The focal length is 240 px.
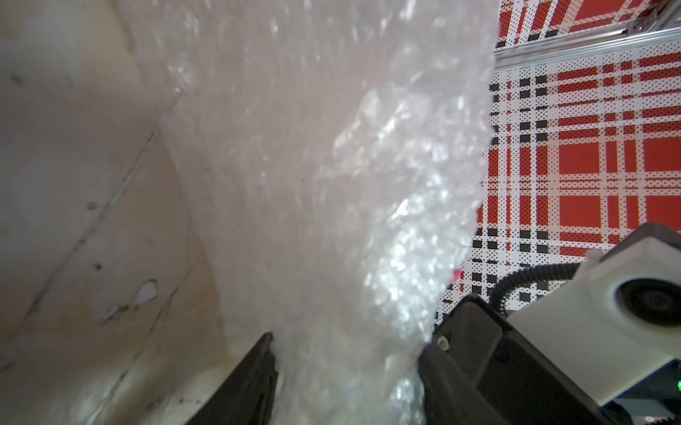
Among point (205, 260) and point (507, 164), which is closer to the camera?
point (205, 260)

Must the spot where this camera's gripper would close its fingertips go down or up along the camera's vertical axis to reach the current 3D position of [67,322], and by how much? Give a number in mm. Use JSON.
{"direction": "up", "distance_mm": 24}

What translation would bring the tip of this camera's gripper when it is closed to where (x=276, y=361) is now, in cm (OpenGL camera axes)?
(-2.2, 0.3, 1.6)

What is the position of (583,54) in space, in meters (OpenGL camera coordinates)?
(0.556, 0.336, -0.546)

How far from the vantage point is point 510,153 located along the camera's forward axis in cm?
61.8

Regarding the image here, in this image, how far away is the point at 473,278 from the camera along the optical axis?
62.3 cm

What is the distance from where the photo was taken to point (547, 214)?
0.57m

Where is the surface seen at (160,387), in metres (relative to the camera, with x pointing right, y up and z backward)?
(-0.060, -0.055, -0.079)

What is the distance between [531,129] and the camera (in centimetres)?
60.4

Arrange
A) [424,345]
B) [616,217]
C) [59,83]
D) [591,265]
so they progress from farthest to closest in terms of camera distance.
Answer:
[616,217], [591,265], [424,345], [59,83]

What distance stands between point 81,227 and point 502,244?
0.72m

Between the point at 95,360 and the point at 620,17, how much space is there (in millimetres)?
882

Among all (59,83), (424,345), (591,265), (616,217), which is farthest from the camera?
(616,217)

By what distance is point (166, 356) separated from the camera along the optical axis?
0.263ft

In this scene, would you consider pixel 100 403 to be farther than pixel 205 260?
No

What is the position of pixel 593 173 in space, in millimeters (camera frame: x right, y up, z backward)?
(567, 77, -536)

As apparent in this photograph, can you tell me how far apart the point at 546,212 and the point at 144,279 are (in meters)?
0.74

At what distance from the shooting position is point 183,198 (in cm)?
8.4

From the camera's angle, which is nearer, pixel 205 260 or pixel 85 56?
pixel 85 56

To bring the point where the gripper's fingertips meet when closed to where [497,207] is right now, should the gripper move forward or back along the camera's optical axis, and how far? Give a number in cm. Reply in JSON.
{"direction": "forward", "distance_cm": 52.2}

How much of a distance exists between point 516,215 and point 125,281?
726 mm

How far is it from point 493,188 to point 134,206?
723 mm

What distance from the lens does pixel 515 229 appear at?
1.951ft

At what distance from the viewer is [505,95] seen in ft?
2.09

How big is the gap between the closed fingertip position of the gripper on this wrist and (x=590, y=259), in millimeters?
131

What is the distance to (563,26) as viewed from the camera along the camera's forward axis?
0.54 meters

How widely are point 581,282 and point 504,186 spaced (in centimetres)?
59.2
